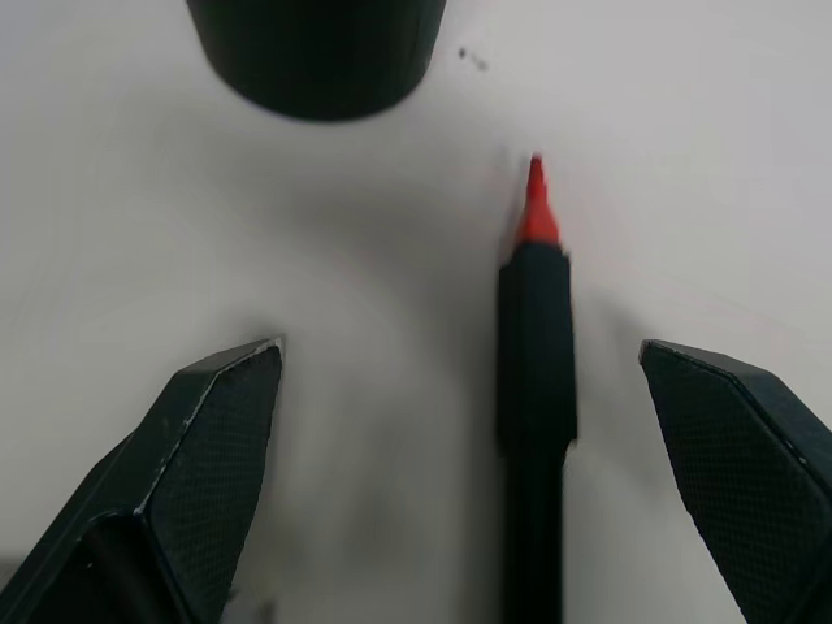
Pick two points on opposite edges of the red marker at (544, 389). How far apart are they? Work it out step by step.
True size ≈ 1.7 cm
Opposite edges: (497, 389), (575, 389)
Apparent size = 575 - 497 = 78 px
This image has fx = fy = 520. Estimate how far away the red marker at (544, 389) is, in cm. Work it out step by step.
Distance from the camera = focal length · true size / apparent size = 520 · 1.7 / 78 = 11.3 cm
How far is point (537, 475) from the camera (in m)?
0.10
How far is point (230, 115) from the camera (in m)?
0.13
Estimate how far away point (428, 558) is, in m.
0.10
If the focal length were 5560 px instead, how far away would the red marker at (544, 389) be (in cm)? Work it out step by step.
Distance from the camera = focal length · true size / apparent size = 5560 · 1.7 / 78 = 121.2 cm
